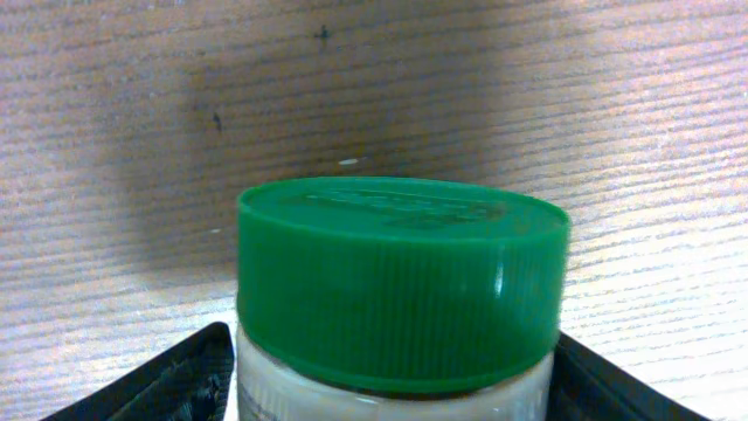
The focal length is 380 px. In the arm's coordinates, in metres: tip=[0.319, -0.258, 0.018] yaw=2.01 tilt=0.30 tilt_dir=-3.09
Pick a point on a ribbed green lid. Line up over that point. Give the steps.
Ribbed green lid: at (401, 269)
Where the gripper would land: (373, 345)
Gap right in the image ≈ 0.003 m
Gap up in the image ≈ 0.028 m
Image right, in the arm's axes = (cos(yaw), sin(yaw)) = (cos(2.01), sin(2.01)) = (-0.425, 0.905)
Image up, in the arm's axes = (-sin(yaw), cos(yaw)) = (-0.905, -0.425)
Move = gap right × image right + gap up × image up = 0.003 × (-0.425, 0.905) + 0.028 × (-0.905, -0.425) = (-0.027, -0.009) m
Target = tip + move = (0.319, -0.258) + (-0.027, -0.009) = (0.292, -0.267) m
Distance to move = √((-0.027)² + (-0.009)²) = 0.028 m
Already lined up (within 0.02 m)? 0.028 ≥ 0.02, so no
